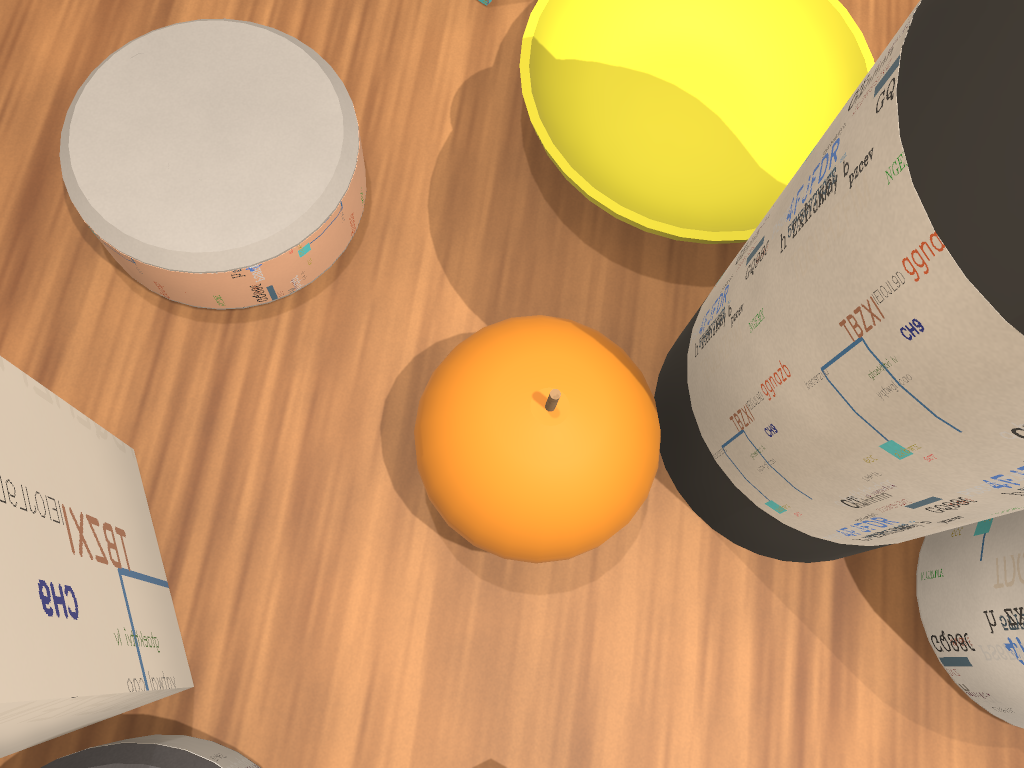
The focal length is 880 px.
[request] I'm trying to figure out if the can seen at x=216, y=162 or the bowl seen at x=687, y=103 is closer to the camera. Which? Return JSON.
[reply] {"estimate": "can"}
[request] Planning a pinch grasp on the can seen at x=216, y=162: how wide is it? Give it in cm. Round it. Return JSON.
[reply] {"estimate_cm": 8}
